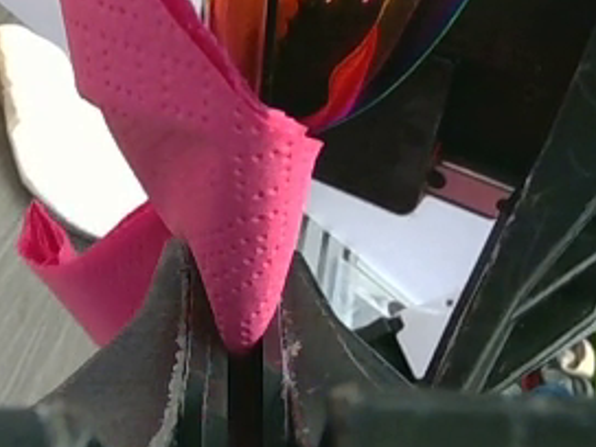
[INFO] d(the surface at <277, 316>, the surface at <31, 79>) (inches): 23.4
[INFO] which nearer the surface at <31, 79> or the surface at <274, 172>: surface at <274, 172>
[INFO] the surface at <360, 307> depth estimate (inches): 34.8
[INFO] the surface at <386, 277> range from camera (inches): 37.1
[INFO] depth of the surface at <143, 79> (inches): 4.3
[INFO] spatial distance the surface at <143, 79> to the surface at <386, 277> (inches): 33.3
[INFO] spatial distance the surface at <47, 182> to the surface at <360, 307> (inches): 14.7
